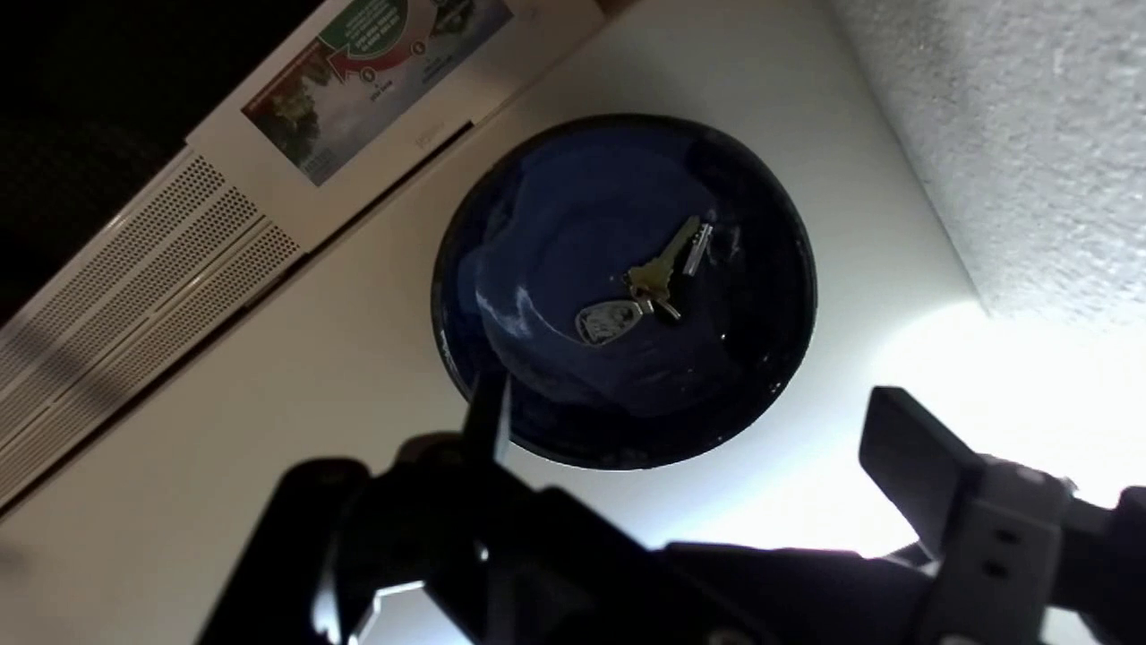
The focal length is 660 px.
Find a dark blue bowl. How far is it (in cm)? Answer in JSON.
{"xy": [630, 404], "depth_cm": 39.0}
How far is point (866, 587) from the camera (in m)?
0.09
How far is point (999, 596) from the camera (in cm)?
8.0
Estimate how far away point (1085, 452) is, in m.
0.46
